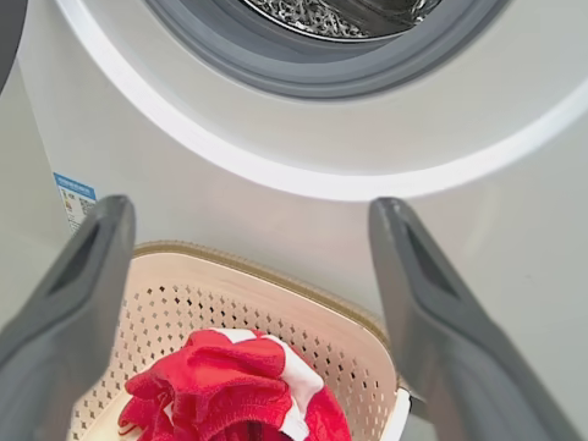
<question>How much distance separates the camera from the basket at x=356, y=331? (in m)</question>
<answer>Around 0.484 metres.</answer>
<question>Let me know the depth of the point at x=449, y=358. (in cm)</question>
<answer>Around 7.8 centimetres.</answer>
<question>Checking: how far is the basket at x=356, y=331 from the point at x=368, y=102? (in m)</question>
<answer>Around 0.180 metres.</answer>
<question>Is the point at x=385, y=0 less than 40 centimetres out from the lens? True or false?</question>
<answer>False.</answer>
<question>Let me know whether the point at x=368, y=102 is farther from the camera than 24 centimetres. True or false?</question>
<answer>True.</answer>
